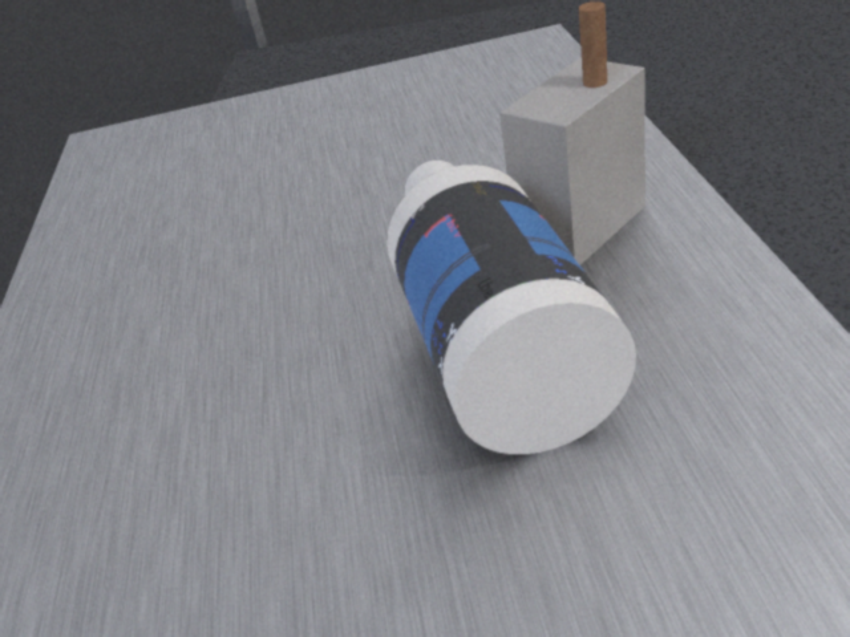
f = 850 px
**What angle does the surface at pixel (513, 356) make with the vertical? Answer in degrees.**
0°

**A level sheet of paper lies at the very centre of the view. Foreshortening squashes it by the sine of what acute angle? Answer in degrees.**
37°

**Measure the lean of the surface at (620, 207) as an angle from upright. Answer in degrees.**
0°

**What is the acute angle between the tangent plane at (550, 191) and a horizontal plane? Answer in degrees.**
90°

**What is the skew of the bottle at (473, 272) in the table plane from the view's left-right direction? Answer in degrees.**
75°

